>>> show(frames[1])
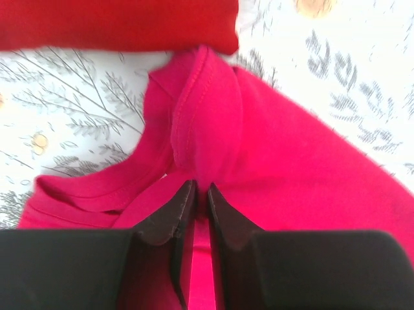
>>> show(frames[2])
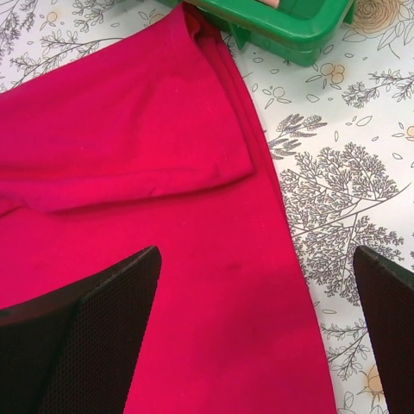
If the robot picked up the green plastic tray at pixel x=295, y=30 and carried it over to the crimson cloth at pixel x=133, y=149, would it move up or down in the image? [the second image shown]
Down.
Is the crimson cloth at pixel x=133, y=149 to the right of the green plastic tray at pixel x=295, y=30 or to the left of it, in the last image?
Left.
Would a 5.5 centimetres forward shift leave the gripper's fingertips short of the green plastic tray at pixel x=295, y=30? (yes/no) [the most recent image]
Yes.
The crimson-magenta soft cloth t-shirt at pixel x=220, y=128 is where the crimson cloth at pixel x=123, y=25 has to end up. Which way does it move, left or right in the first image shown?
Right.
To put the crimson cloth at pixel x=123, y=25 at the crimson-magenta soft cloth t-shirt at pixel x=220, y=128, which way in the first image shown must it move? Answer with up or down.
Down.
